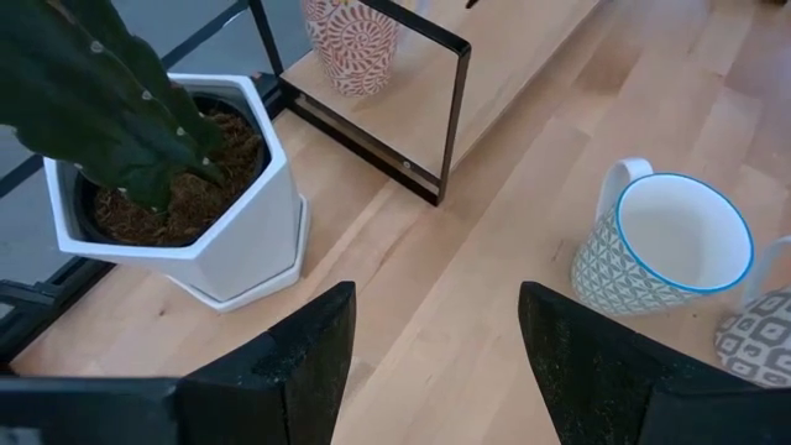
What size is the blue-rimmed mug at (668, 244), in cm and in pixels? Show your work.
True size ≈ 10.0 cm
Edge pixels: (643, 313), (694, 178)
Size in the image = √((694 − 643)² + (313 − 178)²) = 144 px
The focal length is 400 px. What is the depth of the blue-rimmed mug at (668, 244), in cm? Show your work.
Distance from the camera = focal length × true size ÷ size in the image = 400 × 10.0 ÷ 144 = 27.8 cm
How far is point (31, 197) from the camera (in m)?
1.158
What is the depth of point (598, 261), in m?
0.288
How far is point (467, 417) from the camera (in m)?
0.301
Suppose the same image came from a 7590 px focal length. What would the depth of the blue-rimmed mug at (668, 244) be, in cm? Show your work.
Distance from the camera = focal length × true size ÷ size in the image = 7590 × 10.0 ÷ 144 = 527.1 cm
